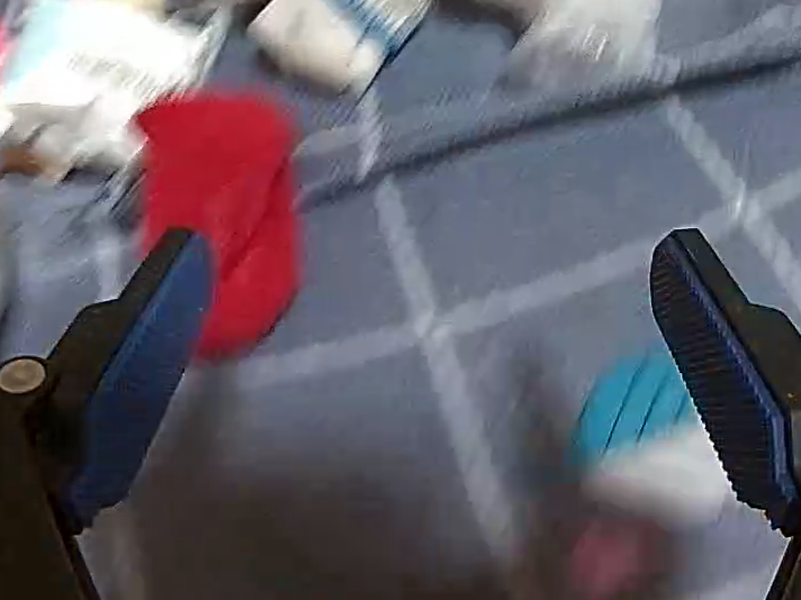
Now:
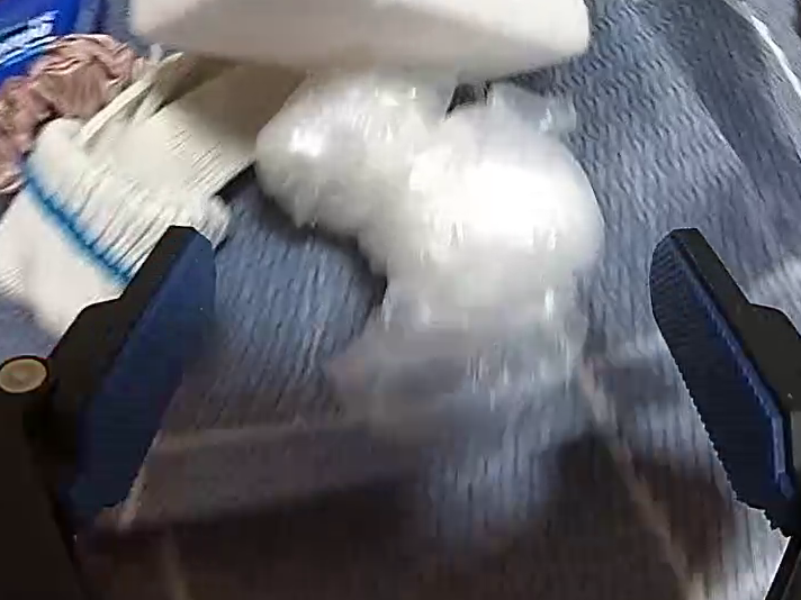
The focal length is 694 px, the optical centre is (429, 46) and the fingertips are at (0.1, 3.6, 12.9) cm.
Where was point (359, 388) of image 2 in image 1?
[524, 62]
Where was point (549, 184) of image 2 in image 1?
out of view
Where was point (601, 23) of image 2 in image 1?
out of view
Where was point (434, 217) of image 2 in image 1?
out of view
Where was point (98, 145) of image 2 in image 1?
out of view
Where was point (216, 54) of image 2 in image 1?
out of view
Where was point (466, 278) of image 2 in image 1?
[589, 0]
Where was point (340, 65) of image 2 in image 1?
out of view
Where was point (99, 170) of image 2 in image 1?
out of view
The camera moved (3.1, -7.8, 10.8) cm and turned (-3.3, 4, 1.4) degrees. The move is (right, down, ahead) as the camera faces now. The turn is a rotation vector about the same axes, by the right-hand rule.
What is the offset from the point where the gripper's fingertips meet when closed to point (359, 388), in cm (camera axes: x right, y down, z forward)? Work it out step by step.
In image 1: (524, 62)
Lens distortion: too large to triangulate
Estimated depth ≈ 13.4 cm
Right of the camera ≈ -1.5 cm
Down from the camera ≈ 7.3 cm
From the fingertips = (right, down, depth) - fingertips = (-1.5, 7.3, 13.4) - (0.1, 3.6, 12.9) = (-1.6, 3.7, 0.5) cm
Between the fingers? no
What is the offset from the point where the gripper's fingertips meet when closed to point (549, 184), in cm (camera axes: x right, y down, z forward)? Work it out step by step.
In image 1: out of view, so can't triangulate
Estimated depth ≈ 14.6 cm
Right of the camera = (x - centre x) * depth / focal length = (549 - 429) * 14.6 / 694 = 2.5 cm
Down from the camera = (y - centre y) * depth / focal length = (184 - 46) * 14.6 / 694 = 2.9 cm
From the fingertips = (right, down, depth) - fingertips = (2.5, 2.9, 14.6) - (0.1, 3.6, 12.9) = (2.4, -0.7, 1.7) cm
Between the fingers? no
